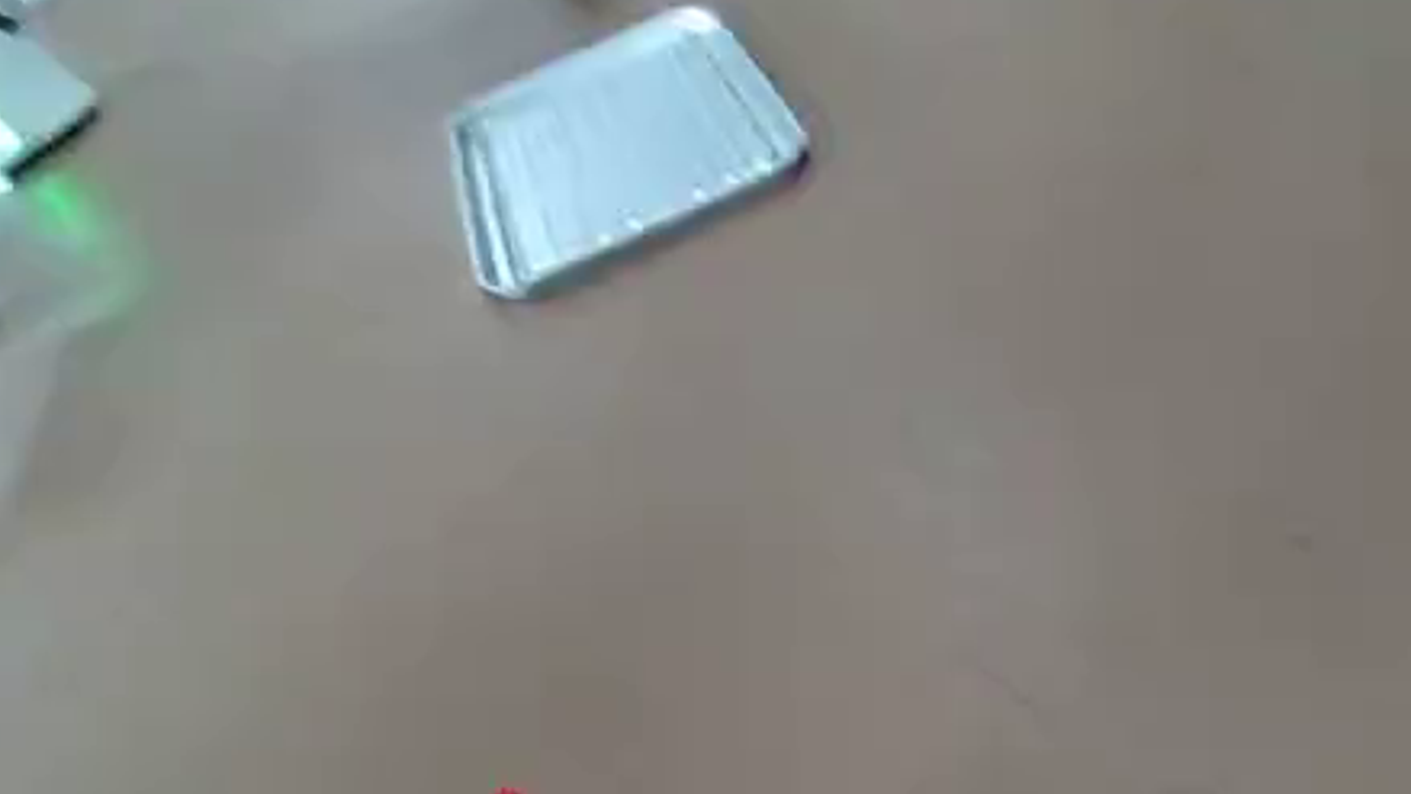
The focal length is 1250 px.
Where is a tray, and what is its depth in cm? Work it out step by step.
Position in the image: (650, 130)
Edge pixels: (463, 215), (767, 77)
Apparent size = √((767 − 463)² + (215 − 77)²) = 334 px
Physical size ≈ 20.3 cm
Distance = focal length × physical size ÷ apparent size = 1250 × 20.3 ÷ 334 = 76.0 cm
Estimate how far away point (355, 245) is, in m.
0.797
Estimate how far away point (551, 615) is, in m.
0.497
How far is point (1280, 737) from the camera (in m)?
0.366
